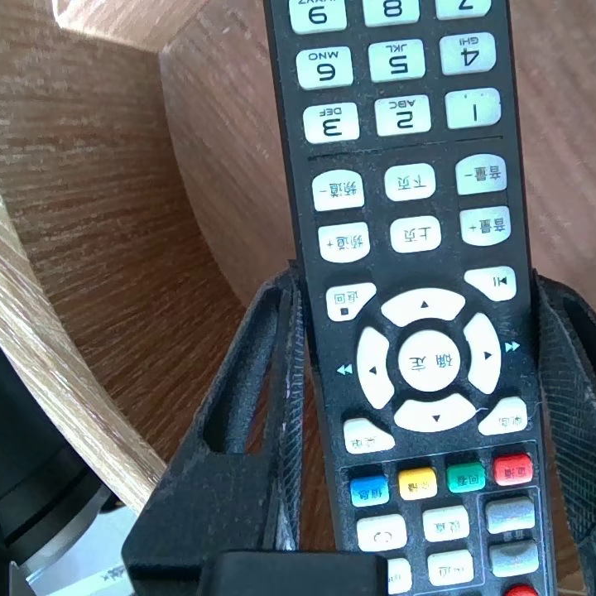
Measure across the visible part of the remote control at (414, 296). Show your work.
True span ≈ 4.6 cm
Edges: (306, 306), (529, 287)
Span in the image = √((529 − 306)² + (306 − 287)²) = 224 px
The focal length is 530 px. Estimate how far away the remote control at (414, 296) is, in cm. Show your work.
Distance = focal length × true span ÷ span in the image = 530 × 4.6 ÷ 224 = 10.9 cm
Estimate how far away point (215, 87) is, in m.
0.22
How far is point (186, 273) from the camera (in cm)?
21.2
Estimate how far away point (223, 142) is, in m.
0.22
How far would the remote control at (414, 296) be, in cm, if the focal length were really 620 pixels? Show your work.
Distance = focal length × true span ÷ span in the image = 620 × 4.6 ÷ 224 = 12.7 cm
